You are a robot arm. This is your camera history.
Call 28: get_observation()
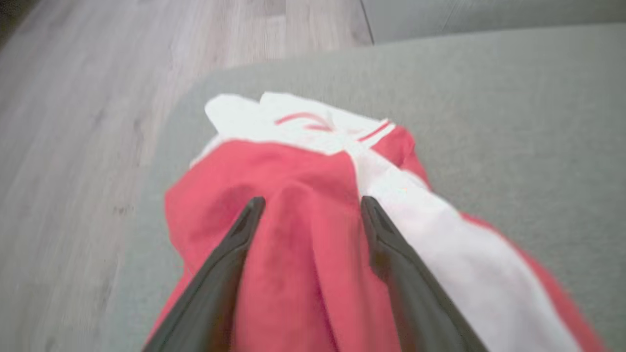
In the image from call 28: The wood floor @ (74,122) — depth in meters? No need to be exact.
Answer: 0.84
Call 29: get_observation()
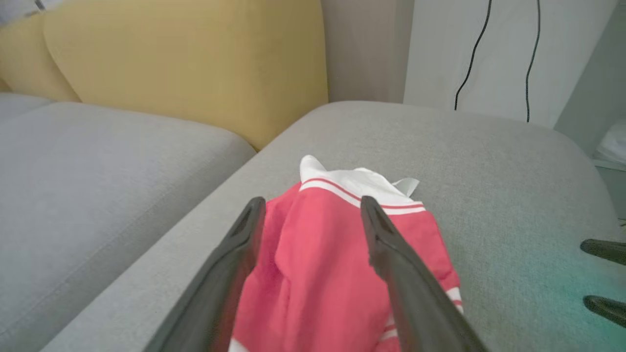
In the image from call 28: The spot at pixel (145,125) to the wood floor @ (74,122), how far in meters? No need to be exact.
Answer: 0.33
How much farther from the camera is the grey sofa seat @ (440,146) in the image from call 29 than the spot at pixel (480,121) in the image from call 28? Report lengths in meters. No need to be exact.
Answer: 0.19
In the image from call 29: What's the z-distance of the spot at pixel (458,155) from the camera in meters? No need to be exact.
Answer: 0.35
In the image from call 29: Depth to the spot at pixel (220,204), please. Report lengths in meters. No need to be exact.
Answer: 0.34
